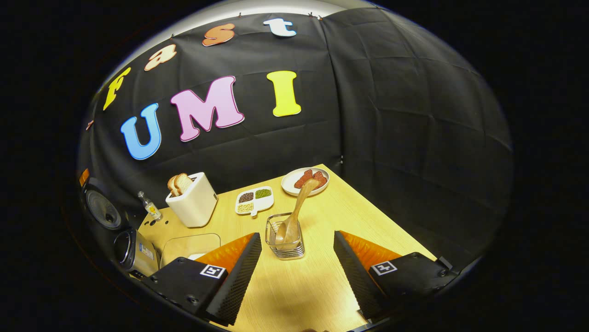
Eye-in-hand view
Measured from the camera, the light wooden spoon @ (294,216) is 29 cm away.
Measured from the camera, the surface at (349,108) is 81 cm away.
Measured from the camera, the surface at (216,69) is 50 cm away.
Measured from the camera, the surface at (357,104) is 76 cm away.
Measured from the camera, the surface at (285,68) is 64 cm away.
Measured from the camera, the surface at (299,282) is 23 cm away.
